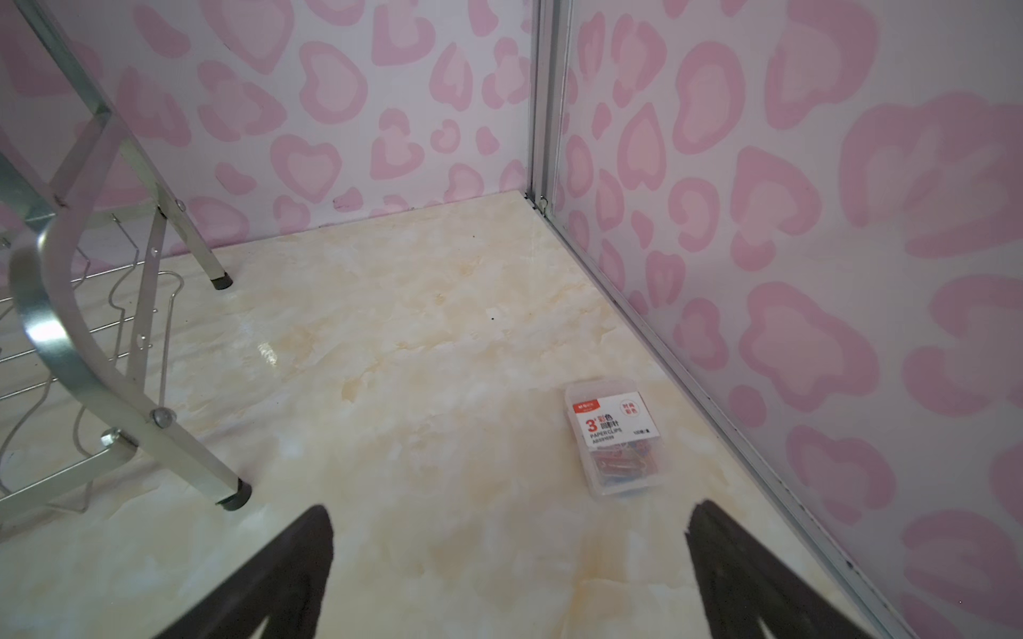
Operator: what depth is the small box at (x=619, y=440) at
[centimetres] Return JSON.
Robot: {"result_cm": 22.6}
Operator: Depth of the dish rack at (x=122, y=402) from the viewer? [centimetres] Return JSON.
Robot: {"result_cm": 15.8}
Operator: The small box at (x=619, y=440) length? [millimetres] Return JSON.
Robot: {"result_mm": 79}
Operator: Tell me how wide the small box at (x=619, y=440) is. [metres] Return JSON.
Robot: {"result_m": 0.052}
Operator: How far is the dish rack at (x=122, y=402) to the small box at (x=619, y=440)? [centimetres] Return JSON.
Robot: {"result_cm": 25.3}
